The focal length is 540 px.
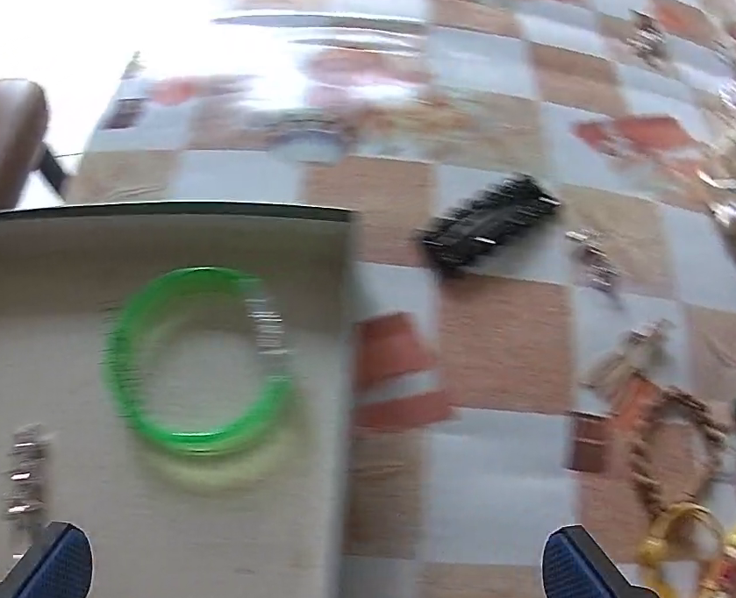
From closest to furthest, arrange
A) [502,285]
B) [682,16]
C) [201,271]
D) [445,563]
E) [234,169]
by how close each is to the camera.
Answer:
1. [445,563]
2. [201,271]
3. [502,285]
4. [234,169]
5. [682,16]

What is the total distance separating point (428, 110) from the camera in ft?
0.965

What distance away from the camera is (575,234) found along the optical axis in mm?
263

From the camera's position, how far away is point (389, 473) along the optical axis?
20.6cm

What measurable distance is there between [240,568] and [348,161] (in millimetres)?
199

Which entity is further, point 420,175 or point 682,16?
point 682,16

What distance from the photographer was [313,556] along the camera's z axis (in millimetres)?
184

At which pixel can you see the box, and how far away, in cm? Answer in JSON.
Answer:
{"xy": [339, 405], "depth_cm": 21.0}

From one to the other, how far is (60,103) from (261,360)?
118.3cm

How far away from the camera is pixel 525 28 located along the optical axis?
13.39 inches

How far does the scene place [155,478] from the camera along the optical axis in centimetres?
19.2

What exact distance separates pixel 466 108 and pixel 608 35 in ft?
0.540

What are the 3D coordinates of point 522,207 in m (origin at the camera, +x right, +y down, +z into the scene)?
(0.077, -0.047, 0.262)

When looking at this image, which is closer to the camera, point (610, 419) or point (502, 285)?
point (610, 419)

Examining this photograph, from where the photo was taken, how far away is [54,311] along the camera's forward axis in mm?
221

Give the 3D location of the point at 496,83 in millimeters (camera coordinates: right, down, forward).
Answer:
(80, -133, 309)

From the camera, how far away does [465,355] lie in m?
0.230

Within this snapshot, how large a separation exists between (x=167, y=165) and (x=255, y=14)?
0.468 feet
